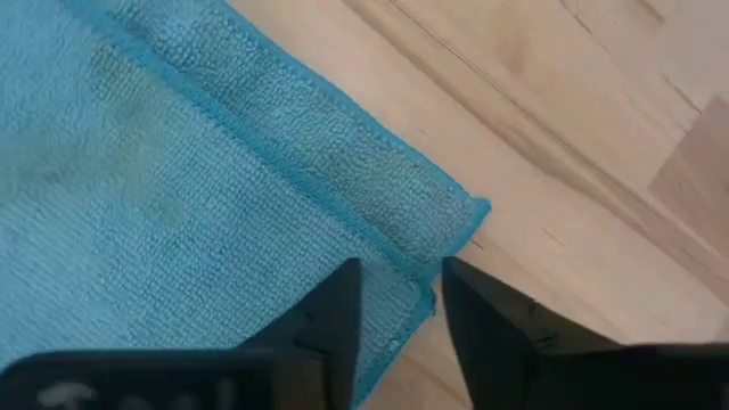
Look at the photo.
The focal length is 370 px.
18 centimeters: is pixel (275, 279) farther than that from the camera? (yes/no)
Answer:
no
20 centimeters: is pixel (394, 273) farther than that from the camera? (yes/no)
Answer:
no
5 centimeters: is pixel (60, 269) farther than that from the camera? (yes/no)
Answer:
yes
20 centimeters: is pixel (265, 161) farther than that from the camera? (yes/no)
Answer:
no
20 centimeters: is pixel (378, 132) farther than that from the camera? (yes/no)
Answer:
no
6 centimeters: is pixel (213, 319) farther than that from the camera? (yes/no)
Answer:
yes
